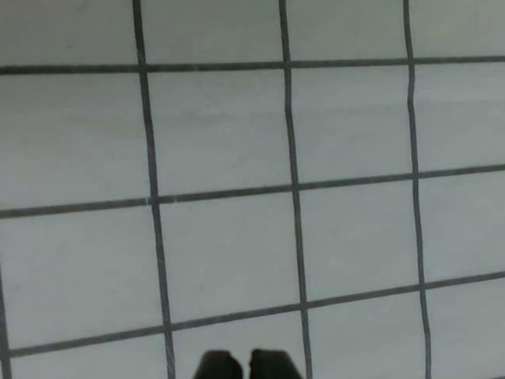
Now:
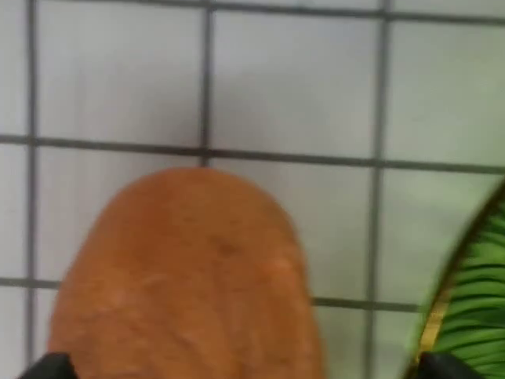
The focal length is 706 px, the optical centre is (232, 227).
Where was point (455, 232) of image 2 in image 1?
out of view
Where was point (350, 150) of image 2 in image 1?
out of view
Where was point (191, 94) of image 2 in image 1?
out of view
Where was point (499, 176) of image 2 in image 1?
out of view
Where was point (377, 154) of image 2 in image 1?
out of view
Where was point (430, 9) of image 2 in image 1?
out of view
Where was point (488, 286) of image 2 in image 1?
out of view
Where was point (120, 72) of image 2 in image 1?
out of view
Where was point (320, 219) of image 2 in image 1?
out of view
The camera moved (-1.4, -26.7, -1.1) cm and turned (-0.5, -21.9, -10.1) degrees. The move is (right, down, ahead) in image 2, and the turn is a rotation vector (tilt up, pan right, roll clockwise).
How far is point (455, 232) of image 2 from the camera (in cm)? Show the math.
Same point in image 1: out of view, so can't triangulate
Depth by eye ~ 19.8 cm
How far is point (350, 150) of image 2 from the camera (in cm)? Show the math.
Same point in image 1: out of view, so can't triangulate
Depth by eye ~ 19.7 cm
